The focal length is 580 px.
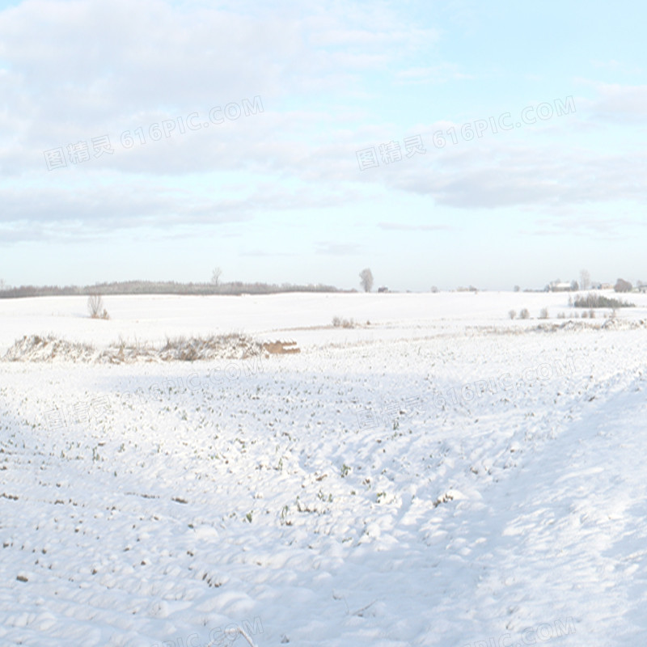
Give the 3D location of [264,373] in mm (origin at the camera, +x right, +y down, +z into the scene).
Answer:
(-2731, 2285, 26750)

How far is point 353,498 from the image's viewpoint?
10719mm

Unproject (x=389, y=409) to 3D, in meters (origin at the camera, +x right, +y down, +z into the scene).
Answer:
(2.03, 2.65, 17.94)

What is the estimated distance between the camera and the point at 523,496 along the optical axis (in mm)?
9641

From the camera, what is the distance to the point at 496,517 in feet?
29.8

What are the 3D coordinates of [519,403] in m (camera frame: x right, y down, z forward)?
(5.70, 2.32, 16.94)

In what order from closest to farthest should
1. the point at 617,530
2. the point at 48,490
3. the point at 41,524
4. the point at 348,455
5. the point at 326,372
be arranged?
the point at 617,530 → the point at 41,524 → the point at 48,490 → the point at 348,455 → the point at 326,372

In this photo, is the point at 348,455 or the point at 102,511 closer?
the point at 102,511

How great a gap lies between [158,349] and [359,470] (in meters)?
28.7

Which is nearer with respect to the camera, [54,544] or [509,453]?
[54,544]

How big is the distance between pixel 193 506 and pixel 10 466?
5235 mm

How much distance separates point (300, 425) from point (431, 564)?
9.16 meters

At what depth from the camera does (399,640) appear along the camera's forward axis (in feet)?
18.8

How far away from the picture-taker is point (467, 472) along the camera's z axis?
11695 mm

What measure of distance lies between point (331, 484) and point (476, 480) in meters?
2.85

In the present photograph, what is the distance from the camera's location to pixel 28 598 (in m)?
6.89

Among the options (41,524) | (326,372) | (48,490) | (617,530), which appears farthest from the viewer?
(326,372)

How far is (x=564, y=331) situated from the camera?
46688mm

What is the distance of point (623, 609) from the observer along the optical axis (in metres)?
5.63

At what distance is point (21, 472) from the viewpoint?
495 inches

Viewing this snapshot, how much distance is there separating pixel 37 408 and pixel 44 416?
1475 millimetres

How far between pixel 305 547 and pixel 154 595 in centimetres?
237
